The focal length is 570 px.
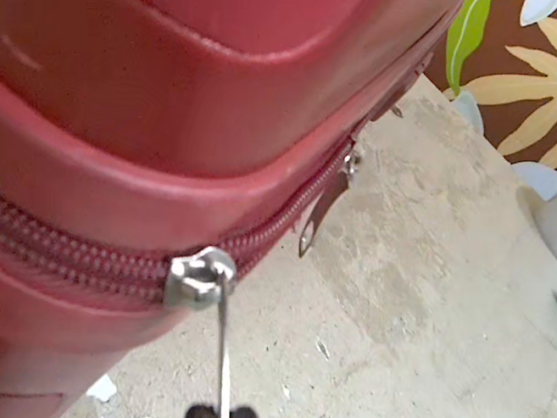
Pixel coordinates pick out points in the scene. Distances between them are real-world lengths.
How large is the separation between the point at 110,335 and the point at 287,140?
47 mm

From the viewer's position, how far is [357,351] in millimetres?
325

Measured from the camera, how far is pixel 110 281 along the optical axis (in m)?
0.098

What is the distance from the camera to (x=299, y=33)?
0.071 meters

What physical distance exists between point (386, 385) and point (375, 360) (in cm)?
1.2

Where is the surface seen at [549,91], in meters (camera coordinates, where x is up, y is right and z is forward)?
(0.129, 0.305, 0.675)

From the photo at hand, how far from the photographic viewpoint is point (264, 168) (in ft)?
0.321

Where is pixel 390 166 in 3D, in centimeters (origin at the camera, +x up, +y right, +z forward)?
(3.5, 8.8, 47.6)

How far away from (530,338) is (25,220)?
1.410ft

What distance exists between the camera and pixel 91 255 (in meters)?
0.095

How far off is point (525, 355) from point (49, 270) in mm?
405

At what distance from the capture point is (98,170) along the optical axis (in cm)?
8.2

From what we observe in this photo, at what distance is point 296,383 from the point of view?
28.4 centimetres

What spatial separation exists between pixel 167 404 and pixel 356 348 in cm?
12.4

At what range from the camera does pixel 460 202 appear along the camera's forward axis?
0.517 m

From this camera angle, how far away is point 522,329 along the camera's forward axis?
45.3cm

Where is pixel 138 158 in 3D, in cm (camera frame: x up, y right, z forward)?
(0.7, -2.1, 8.4)

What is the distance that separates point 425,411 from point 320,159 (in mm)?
252
